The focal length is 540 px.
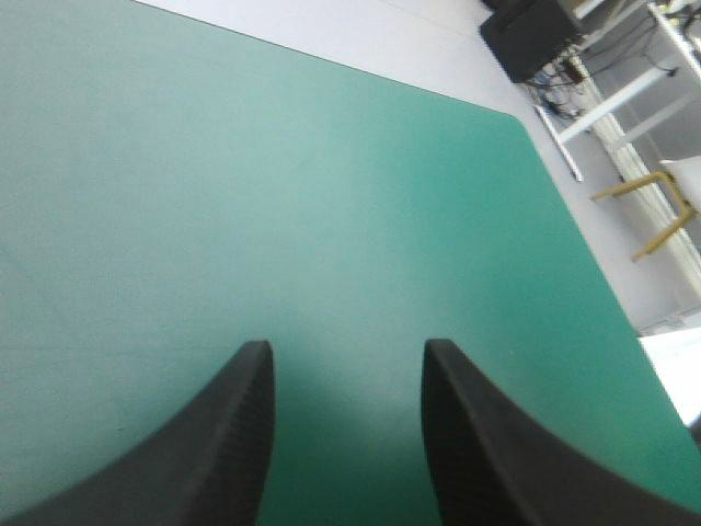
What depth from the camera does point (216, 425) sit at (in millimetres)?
85

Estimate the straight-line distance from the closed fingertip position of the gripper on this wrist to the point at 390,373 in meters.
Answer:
0.323

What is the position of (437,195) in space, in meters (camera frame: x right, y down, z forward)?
(0.104, -0.046, 0.614)

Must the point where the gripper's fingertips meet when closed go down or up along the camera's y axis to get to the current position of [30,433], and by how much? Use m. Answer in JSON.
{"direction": "down", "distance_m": 0.066}

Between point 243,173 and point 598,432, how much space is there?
1.469ft

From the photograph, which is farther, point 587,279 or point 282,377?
point 587,279

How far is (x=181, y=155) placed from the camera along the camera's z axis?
0.416 metres

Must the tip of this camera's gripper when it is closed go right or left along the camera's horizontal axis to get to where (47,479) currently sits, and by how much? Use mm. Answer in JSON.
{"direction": "left", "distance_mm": 145}

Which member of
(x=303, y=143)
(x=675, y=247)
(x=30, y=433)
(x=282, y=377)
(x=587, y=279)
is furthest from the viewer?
(x=675, y=247)

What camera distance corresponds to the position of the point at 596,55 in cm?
441.6

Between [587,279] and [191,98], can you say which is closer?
[191,98]

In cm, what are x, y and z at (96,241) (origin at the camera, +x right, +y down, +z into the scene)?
(-15.6, 0.3, 34.2)

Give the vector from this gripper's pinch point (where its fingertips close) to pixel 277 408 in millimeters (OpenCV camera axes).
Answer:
(-46, 81, 236)

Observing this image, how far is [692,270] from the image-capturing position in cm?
423.6

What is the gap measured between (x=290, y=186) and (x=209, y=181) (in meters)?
0.077

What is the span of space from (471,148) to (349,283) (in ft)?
1.160

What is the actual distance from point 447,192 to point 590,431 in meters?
0.293

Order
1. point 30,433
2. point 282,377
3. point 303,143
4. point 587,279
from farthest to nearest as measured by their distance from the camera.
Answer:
point 587,279 > point 303,143 > point 282,377 > point 30,433

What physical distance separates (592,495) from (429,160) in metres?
0.595

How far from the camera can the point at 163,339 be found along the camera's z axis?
33.5 centimetres

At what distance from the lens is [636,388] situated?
0.668 m

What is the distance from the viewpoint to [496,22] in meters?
3.459

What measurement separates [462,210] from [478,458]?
0.566 metres

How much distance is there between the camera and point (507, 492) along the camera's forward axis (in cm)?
6.8

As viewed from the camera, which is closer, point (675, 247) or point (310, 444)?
point (310, 444)

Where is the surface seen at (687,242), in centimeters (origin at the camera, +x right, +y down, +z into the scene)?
(265.5, 5.1, 426.3)

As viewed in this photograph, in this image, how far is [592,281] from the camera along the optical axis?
0.744 meters
